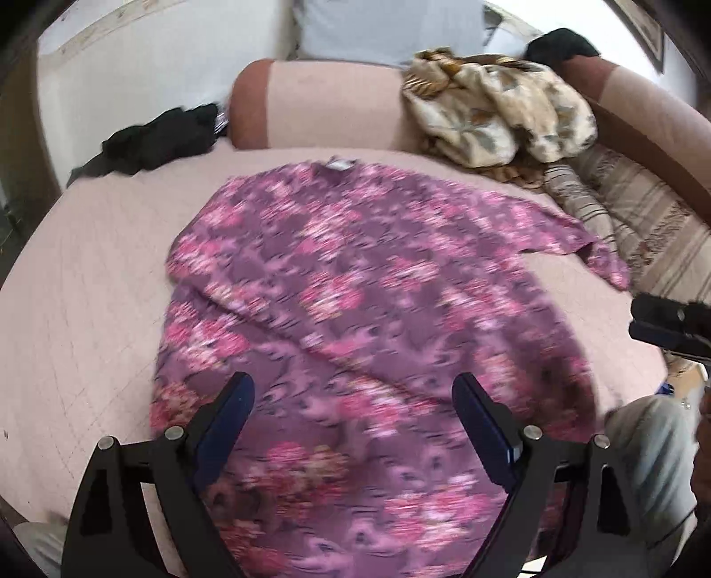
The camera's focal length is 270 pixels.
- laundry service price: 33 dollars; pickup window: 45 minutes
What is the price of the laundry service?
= 33 dollars
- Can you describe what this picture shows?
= A robot gripper is held over a purple and pink floral garment spread on a pale pink surface, with cushions and other bunched fabric behind it.
- Estimate how far from the lens the crumpled floral blanket at column 501, row 110 is. Give it in inches. Round it.
= 16
- What's the depth of point column 236, row 203 in this frame (inches)? Round it.
= 12
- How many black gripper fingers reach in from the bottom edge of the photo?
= There are two gripper fingers.
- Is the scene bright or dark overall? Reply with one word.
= Bright
